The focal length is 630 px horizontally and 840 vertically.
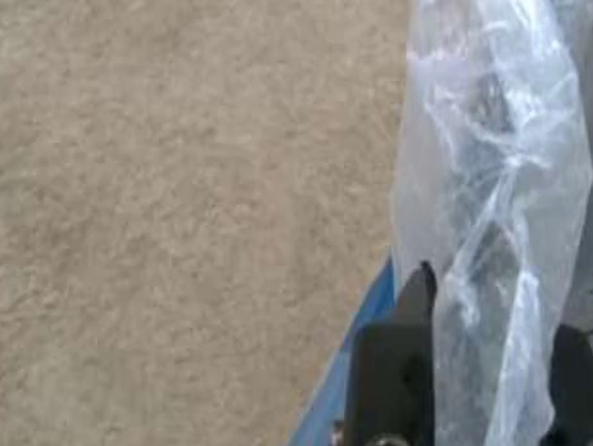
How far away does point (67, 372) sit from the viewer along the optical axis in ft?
1.362

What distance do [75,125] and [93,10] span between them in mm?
75

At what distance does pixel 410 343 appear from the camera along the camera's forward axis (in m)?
0.114

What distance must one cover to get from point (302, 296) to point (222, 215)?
0.232 ft

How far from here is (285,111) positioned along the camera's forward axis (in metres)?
0.476

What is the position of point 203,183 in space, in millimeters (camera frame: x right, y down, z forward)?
(-61, -19, 458)

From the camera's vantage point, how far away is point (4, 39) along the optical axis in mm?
503

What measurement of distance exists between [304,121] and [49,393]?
0.216 m

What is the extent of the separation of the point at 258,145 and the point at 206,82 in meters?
0.056

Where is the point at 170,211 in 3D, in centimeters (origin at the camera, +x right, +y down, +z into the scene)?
(-8.2, -0.4, 45.1)

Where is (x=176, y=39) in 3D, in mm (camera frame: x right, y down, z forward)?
(-85, -100, 503)

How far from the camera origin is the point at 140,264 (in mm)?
438

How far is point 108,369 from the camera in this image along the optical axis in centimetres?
41.5

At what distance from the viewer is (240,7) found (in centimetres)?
51.3

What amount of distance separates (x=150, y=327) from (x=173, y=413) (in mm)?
46

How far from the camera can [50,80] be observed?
490 mm

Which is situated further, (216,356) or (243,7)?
(243,7)

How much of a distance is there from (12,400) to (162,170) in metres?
0.145

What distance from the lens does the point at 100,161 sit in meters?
0.467

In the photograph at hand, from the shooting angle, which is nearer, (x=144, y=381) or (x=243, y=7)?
(x=144, y=381)
